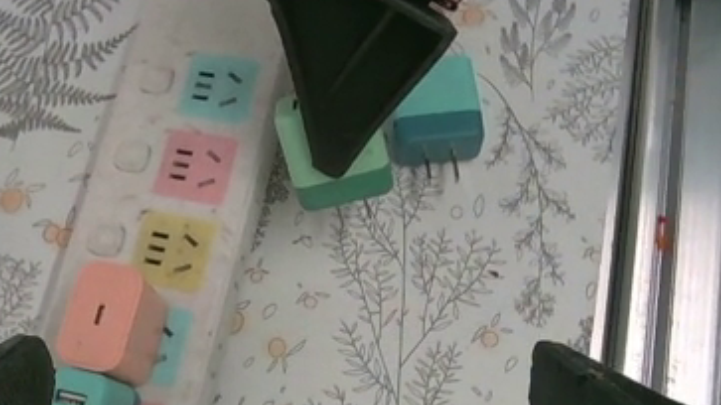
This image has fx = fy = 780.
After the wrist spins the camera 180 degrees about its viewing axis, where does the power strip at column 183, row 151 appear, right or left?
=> right
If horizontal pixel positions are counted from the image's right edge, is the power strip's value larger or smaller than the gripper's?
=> larger
